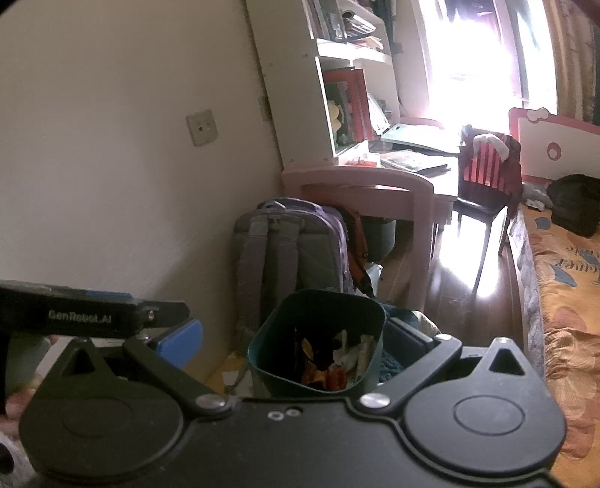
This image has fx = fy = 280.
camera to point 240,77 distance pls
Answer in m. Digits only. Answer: 0.717
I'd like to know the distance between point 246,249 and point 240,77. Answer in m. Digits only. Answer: 0.529
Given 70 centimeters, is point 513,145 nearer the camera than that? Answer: nope
